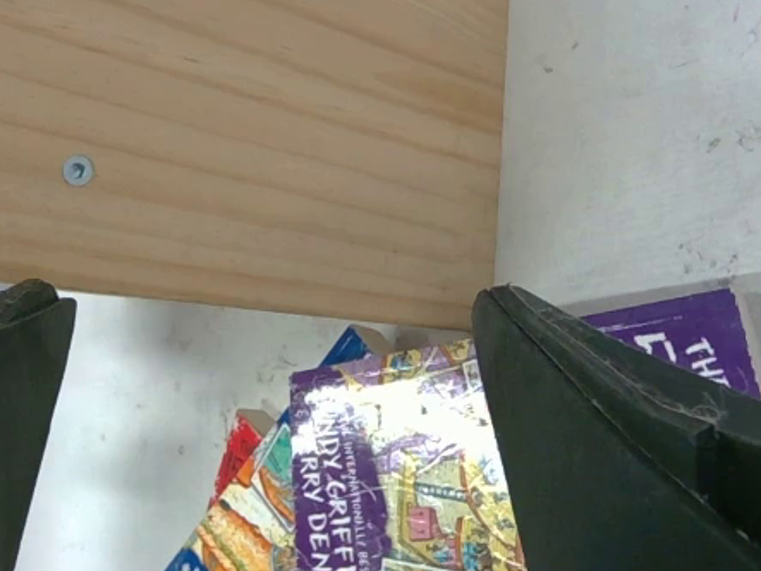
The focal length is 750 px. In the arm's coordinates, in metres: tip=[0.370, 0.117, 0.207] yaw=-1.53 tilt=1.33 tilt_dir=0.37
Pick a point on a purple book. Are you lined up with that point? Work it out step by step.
Purple book: pixel (686, 329)
Where the gripper would land if it went straight down: (691, 349)
Offset right in the picture ≈ -0.001 m
Offset up in the picture ≈ 0.006 m
Picture right, in the arm's axes = (cos(yaw), sin(yaw)) = (cos(-1.53), sin(-1.53)) = (0.041, -0.999)
Picture up, in the arm's axes = (-sin(yaw), cos(yaw)) = (0.999, 0.041)
Move = offset right × picture right + offset up × picture up = -0.001 × (0.041, -0.999) + 0.006 × (0.999, 0.041) = (0.006, 0.001) m
Goal = tip + move = (0.370, 0.117) + (0.006, 0.001) = (0.376, 0.118) m
Length of the move = √(0.006² + 0.001²) = 0.006 m
Lined up (within 0.02 m)? 0.006 < 0.02, so yes
